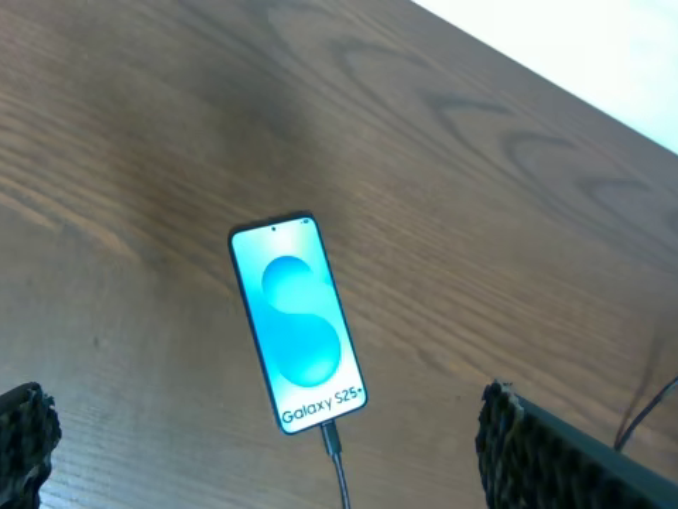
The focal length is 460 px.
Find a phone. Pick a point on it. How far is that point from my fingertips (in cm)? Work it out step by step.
Where the fingertips would meet: at (267, 417), depth: about 9.5 cm
Phone: at (286, 280), depth: about 35.9 cm
Forward = object depth - fingertip depth = 35.9 - 9.5 = 26.4 cm
Right of the fingertips: about 1.2 cm
Down from the fingertips: about -1.4 cm
Total distance = sqrt(forward^2 + right^2 + down^2) = sqrt(26.4^2 + 1.2^2 + (-1.4)^2) = 26.5 cm
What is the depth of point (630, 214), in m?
0.508
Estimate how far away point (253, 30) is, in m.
0.402
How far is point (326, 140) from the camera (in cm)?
40.3
